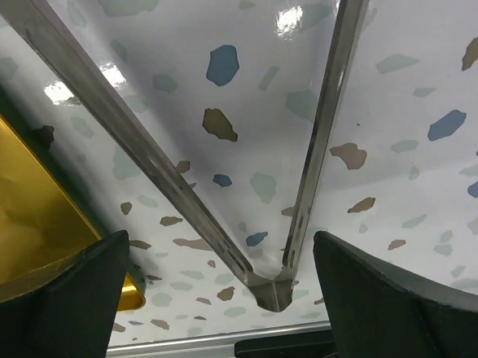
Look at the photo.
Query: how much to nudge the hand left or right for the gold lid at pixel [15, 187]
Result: Around 10.7 cm to the left.
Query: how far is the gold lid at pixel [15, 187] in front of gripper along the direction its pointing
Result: The gold lid at pixel [15, 187]: 2.8 cm.
